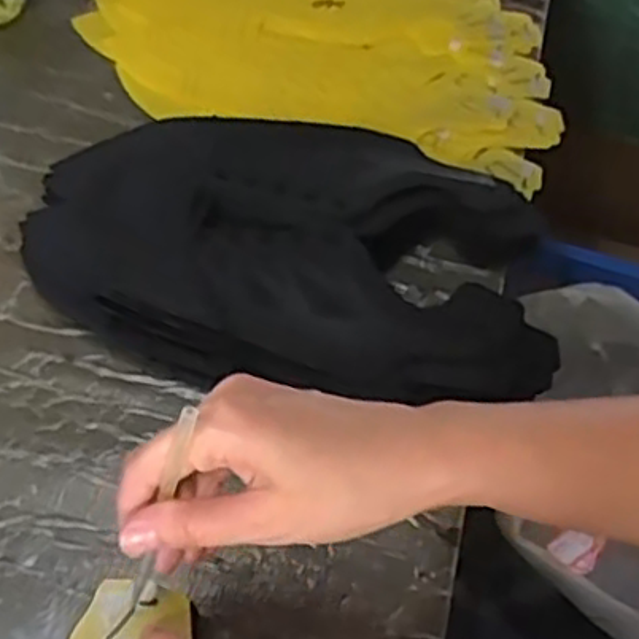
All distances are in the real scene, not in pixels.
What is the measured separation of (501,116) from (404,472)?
414mm

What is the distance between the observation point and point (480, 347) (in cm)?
52.4

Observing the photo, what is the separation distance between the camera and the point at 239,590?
0.440 meters

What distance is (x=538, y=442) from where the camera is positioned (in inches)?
14.59

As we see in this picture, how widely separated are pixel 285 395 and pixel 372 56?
0.443m

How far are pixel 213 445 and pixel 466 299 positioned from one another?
0.244 m

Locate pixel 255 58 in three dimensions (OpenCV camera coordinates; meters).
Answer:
(-0.050, -0.198, 0.715)

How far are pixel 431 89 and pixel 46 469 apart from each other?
0.417 m

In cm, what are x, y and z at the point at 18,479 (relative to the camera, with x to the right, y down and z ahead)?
(-15.7, 8.4, 47.1)

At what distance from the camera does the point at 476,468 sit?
0.361 metres

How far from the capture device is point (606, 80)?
149.1 cm

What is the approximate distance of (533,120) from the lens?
27.38 inches

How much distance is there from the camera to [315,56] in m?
0.730

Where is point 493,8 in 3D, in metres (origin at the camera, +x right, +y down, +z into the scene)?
(0.145, -0.259, 0.796)

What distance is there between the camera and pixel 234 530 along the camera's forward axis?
0.351 meters

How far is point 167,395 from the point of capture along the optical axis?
0.518m

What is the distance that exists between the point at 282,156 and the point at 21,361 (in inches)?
8.29
